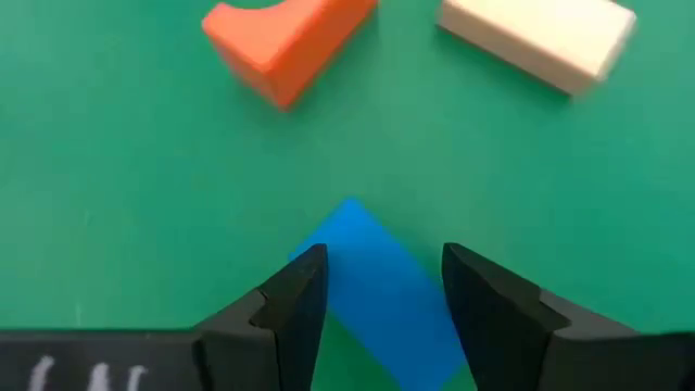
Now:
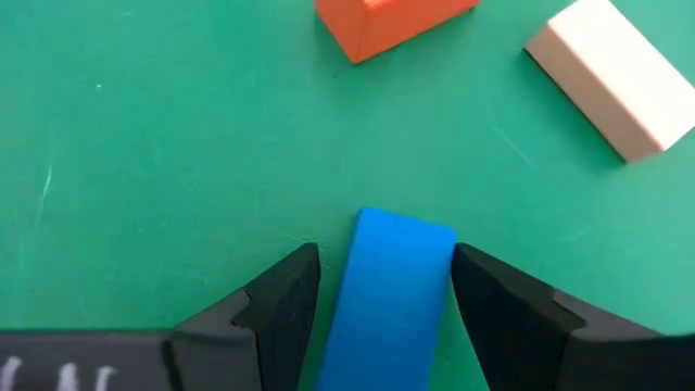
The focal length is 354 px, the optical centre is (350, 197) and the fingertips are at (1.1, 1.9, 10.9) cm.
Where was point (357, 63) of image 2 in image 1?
[287, 105]
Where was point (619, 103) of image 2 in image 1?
[530, 45]
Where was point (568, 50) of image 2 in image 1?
[468, 17]
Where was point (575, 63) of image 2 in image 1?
[479, 26]
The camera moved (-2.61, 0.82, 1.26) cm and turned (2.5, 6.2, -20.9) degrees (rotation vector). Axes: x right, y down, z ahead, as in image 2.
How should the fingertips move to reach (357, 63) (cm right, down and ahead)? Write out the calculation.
Same point in image 1: (287, 105)
Lens distortion: small
Without the rotation = (287, 105) rotated by (-2.5, -6.2, 20.9) degrees = (283, 96)
Disparity in x = 283 − 357 = -74 px
Pixels from centre = 283 − 350 = -67 px
Depth = (focal length × move right − pixels from centre × move ahead) / disparity = (354 × (-2.61) − (-67) × 1.26) / (-74) = (-923.94 − (-84.42)) / (-74) = -839.52 / (-74) = 11.3 cm
Right of the camera = (x − centre x) × depth / focal length = (357 − 350) × 11.3 / 354 = 0.2 cm
Down from the camera = (y − centre y) × depth / focal length = (63 − 197) × 11.3 / 354 = -4.3 cm
From the fingertips = (right, down, depth) − fingertips = (0.2, -4.3, 11.3) − (1.1, 1.9, 10.9) = (-0.9, -6.2, 0.4) cm
Is that point where the fingertips would close? no
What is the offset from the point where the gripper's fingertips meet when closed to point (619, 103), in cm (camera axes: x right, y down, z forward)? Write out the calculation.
Same point in image 1: (530, 45)
Lens distortion: small
Without the rotation = (530, 45) rotated by (-2.5, -6.2, 20.9) degrees = (519, 132)
Disparity in x = 519 − 619 = -100 px
Pixels from centre = 519 − 350 = 169 px
Depth = (focal length × move right − pixels from centre × move ahead) / disparity = (354 × (-2.61) − 169 × 1.26) / (-100) = (-923.94 − 212.94) / (-100) = -1136.88 / (-100) = 11.4 cm
Right of the camera ≈ 8.8 cm
Down from the camera ≈ -3.1 cm
From the fingertips = (right, down, depth) − fingertips = (8.8, -3.1, 11.4) − (1.1, 1.9, 10.9) = (7.7, -5.0, 0.5) cm
Is that point where the fingertips would close? no
